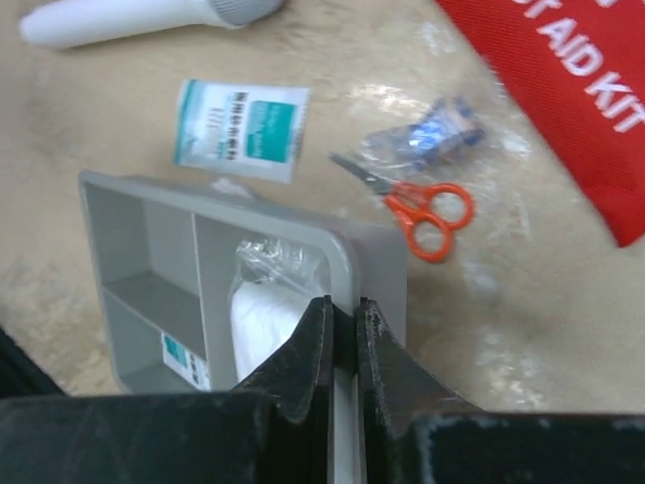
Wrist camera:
The range from the camera to point <620, 211> is 20.3 cm.
From the viewpoint of this photo, point <218, 281> is 20.6 cm away.
In terms of distance to the camera, between point <216, 383> and point <295, 168> the larger belongs to point <295, 168>.
From the viewpoint of this photo, point <450, 100> is 23.3 cm away.
From the camera's viewpoint, the closer of point <205, 61> and point <357, 329> is point <357, 329>.
Taking depth into account, point <295, 168> and point <218, 281> are 11.9 cm apart.
